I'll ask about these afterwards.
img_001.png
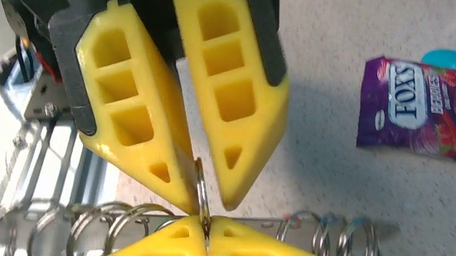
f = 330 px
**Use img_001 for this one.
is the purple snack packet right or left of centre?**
right

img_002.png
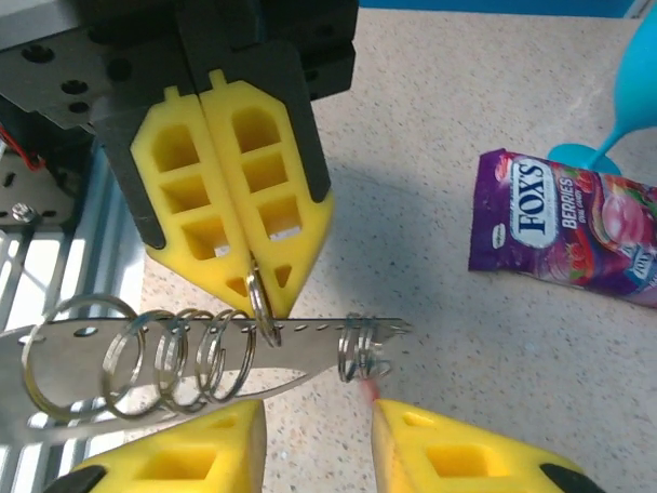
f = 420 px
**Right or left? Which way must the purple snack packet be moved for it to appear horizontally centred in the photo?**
left

